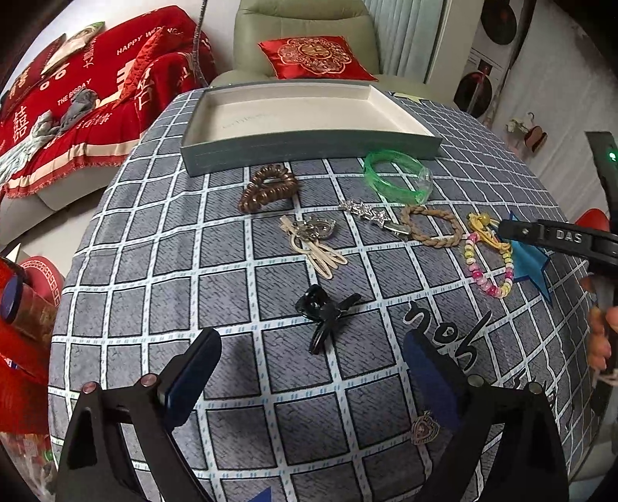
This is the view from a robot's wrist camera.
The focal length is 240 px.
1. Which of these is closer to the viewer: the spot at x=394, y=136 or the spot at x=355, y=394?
spot at x=355, y=394
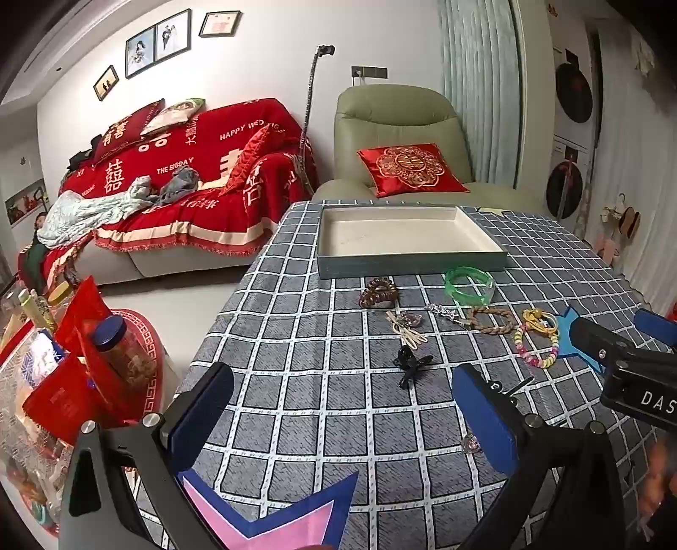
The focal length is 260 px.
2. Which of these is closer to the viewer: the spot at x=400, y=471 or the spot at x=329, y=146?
spot at x=400, y=471
